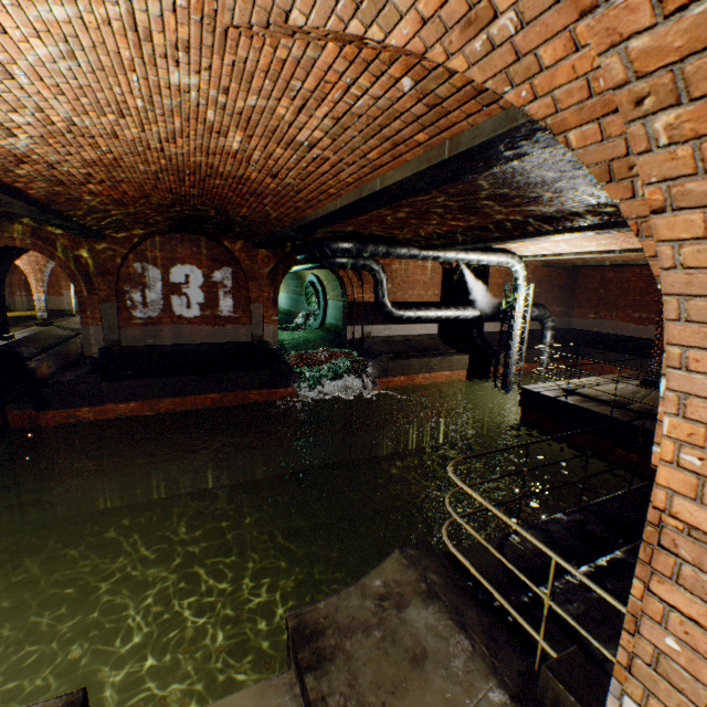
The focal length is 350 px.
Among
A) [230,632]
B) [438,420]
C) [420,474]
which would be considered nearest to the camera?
[230,632]

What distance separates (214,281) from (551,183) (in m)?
11.7

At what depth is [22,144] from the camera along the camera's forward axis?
3910 mm

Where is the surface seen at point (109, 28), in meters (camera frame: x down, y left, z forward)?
(-2.09, 1.57, 2.27)

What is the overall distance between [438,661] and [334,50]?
4668 mm

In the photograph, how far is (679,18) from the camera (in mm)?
626

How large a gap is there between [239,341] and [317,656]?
1240cm

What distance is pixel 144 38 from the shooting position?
7.75 feet

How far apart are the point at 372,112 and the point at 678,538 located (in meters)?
3.25

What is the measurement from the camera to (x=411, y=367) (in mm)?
15359

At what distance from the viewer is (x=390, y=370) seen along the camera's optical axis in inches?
588

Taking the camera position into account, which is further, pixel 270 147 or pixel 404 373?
pixel 404 373

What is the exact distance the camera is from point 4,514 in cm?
1061

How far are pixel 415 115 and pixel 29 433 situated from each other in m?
13.4

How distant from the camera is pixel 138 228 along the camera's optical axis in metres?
10.9

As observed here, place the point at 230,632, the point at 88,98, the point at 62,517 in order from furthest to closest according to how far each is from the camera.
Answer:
the point at 62,517, the point at 230,632, the point at 88,98

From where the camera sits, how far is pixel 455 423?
56.3 ft

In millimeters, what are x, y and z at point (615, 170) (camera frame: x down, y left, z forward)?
(-819, -1176, 1584)

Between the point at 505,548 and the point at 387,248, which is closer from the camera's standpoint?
the point at 505,548

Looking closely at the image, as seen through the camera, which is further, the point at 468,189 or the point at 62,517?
the point at 62,517

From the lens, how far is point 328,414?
1445 cm

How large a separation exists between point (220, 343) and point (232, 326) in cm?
81

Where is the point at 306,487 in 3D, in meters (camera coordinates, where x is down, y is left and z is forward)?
(5.21, 1.82, 13.73)
